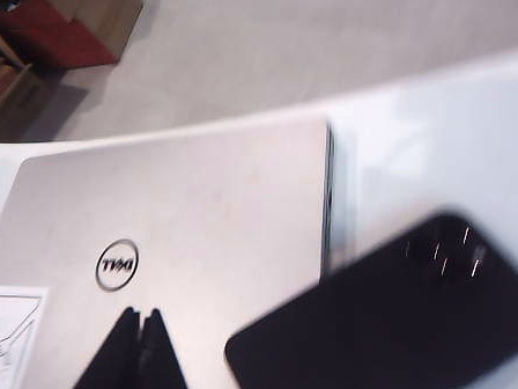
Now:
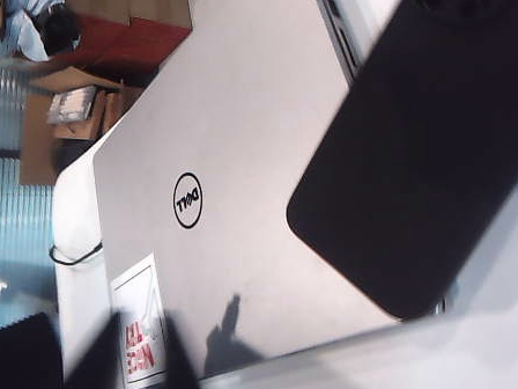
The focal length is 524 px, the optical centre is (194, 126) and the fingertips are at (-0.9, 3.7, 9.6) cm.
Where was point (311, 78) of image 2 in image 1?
[291, 250]
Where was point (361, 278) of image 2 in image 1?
out of view
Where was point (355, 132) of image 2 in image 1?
[313, 318]
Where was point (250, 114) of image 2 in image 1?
[222, 238]
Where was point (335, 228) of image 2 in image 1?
[267, 383]
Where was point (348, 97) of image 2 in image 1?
[319, 288]
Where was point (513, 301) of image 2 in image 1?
out of view
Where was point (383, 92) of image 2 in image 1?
[347, 301]
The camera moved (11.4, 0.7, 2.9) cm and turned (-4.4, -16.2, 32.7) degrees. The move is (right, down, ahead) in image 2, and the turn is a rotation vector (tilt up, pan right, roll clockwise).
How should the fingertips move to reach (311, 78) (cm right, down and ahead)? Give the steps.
In image 1: (291, 250)
Lens distortion: small
Corrected for the turn = (291, 250) rotated by (4.4, 16.2, -32.7) degrees = (495, 98)
Shift in x = 495 - 311 = 184 px
Pixels from centre = 495 - 194 = 301 px
Depth = (focal length × move right - pixels from centre × move ahead) / shift = (524 × 11.4 - 301 × 2.9) / 184 = (5973.6 - 872.9) / 184 = 5100.7 / 184 = 27.7 cm
Right of the camera = (x - centre x) × depth / focal length = (311 - 194) × 27.7 / 524 = 6.2 cm
Down from the camera = (y - centre y) × depth / focal length = (78 - 126) × 27.7 / 524 = -2.5 cm
From the fingertips = (right, down, depth) - fingertips = (6.2, -2.5, 27.7) - (-0.9, 3.7, 9.6) = (7.1, -6.2, 18.1) cm
Between the fingers? no
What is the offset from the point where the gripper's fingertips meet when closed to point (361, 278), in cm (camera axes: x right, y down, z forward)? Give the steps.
In image 1: out of view, so can't triangulate
Depth by eye ≈ 22.9 cm
Right of the camera = (x - centre x) × depth / focal length = (361 - 194) × 22.9 / 524 = 7.3 cm
Down from the camera = (y - centre y) × depth / focal length = (278 - 126) × 22.9 / 524 = 6.6 cm
From the fingertips = (right, down, depth) - fingertips = (7.3, 6.6, 22.9) - (-0.9, 3.7, 9.6) = (8.2, 2.9, 13.3) cm
Between the fingers? no
